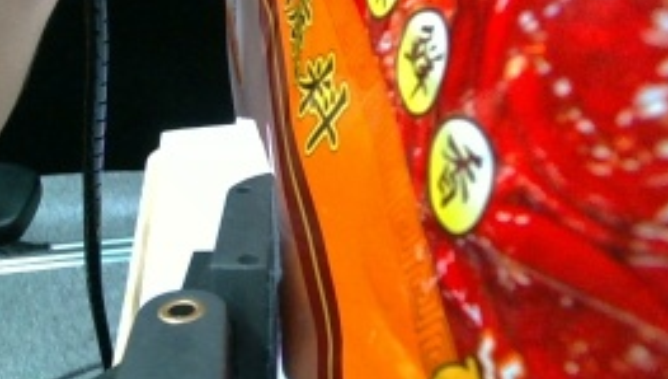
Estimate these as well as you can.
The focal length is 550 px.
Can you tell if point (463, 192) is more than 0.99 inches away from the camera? Yes
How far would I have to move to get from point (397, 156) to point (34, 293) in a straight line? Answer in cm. 136 centimetres
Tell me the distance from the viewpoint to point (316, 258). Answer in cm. 9 centimetres
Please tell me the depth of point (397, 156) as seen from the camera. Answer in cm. 7 centimetres
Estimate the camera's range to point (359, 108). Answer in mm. 77 millimetres
